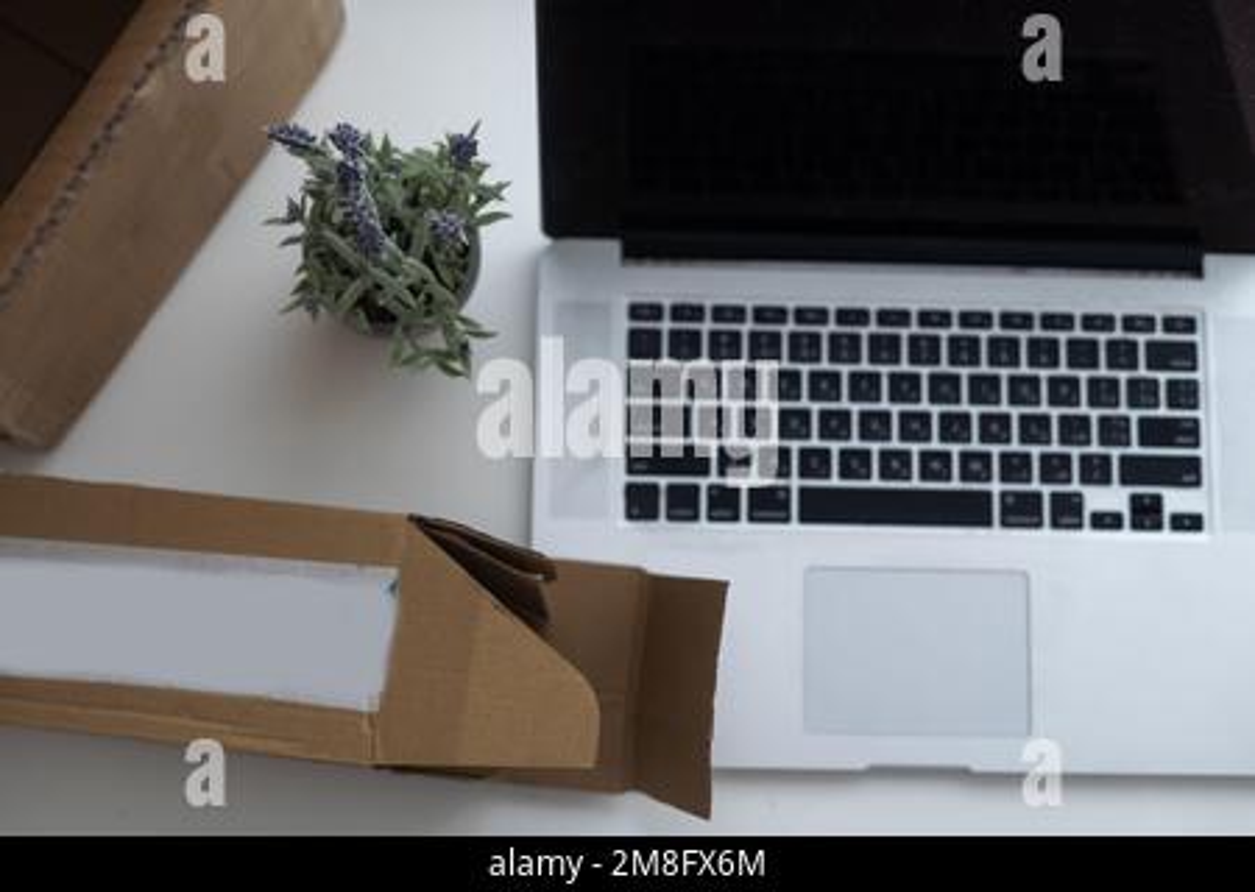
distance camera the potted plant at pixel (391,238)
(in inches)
In camera coordinates, the potted plant at pixel (391,238) has a depth of 35.9in.
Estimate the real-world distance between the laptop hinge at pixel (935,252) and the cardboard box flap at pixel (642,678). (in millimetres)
The direct distance between the laptop hinge at pixel (935,252) and the cardboard box flap at pixel (642,678) works out to 246mm.
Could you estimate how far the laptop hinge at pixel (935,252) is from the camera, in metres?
From the lens, the laptop hinge at pixel (935,252) is about 0.971m away.
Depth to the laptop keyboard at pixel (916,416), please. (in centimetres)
The laptop keyboard at pixel (916,416) has a depth from the camera of 96.5cm.
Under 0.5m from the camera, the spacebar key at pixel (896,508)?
no
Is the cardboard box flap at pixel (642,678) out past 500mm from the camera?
yes
